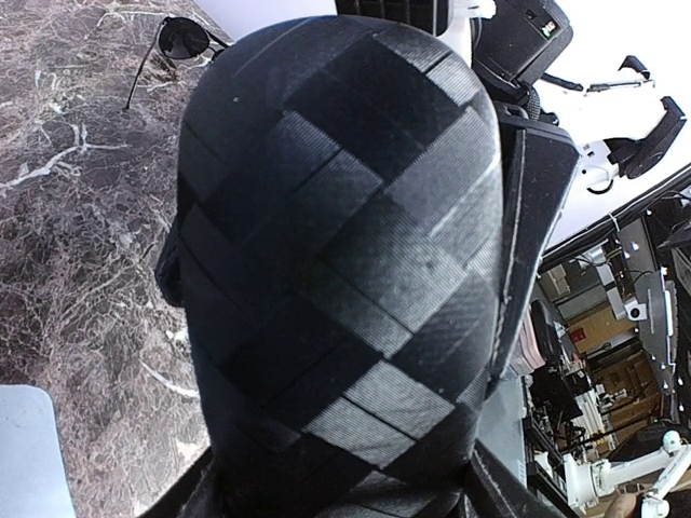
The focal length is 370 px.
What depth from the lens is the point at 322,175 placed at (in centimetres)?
5.5

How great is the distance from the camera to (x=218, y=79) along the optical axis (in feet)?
0.188

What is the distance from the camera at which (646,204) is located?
559 mm

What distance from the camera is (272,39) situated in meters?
0.056

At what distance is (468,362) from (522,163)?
0.067 m

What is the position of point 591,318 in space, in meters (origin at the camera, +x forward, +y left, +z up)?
(5.011, -4.146, -0.953)

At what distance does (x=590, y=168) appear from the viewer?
34.7 centimetres

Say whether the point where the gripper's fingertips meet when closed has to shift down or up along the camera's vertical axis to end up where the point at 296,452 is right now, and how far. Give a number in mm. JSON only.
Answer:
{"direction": "up", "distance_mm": 18}

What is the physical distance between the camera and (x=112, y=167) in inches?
10.07

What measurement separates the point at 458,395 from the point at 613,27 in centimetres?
69.7

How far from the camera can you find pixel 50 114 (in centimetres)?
22.2

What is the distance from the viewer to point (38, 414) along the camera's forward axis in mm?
142

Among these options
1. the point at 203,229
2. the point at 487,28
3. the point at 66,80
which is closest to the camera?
the point at 203,229

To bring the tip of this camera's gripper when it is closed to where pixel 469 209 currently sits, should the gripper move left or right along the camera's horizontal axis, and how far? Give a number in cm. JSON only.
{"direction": "right", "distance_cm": 1.9}

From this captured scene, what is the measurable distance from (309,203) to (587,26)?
667 millimetres

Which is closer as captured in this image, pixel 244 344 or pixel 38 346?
pixel 244 344

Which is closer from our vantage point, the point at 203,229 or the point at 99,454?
the point at 203,229

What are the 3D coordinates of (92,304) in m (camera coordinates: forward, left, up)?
(0.199, 0.155, -0.028)

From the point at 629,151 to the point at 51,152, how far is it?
1.797 ft

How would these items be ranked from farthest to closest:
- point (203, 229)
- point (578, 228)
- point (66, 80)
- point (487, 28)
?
point (578, 228) > point (66, 80) > point (487, 28) > point (203, 229)

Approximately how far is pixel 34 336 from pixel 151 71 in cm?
31.3

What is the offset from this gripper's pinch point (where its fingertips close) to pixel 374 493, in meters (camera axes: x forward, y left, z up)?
(-0.027, -0.005, 0.006)

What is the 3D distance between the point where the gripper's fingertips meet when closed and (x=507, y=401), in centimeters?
70.2

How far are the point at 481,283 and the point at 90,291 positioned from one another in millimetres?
232

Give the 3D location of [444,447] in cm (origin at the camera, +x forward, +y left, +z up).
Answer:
(6.6, -2.2, -3.8)

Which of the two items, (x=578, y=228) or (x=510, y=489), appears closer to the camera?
(x=510, y=489)

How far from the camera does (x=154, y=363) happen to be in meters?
0.216
